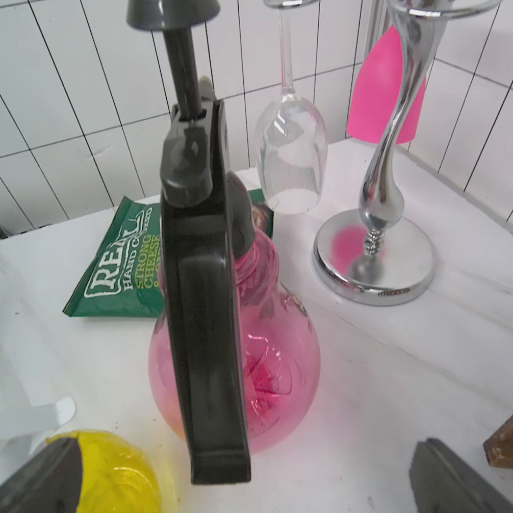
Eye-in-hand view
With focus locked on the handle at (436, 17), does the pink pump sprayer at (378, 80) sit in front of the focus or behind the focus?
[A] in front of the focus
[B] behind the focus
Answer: [B]
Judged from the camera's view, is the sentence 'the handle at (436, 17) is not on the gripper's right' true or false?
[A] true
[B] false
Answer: [B]
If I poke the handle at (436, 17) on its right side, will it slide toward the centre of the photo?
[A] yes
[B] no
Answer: [A]
